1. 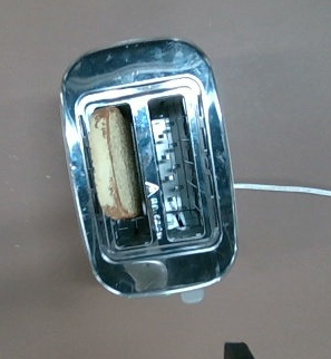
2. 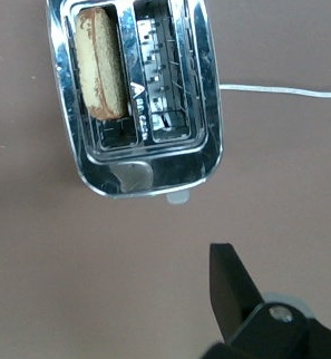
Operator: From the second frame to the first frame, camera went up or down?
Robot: up
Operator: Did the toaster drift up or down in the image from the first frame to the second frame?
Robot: up
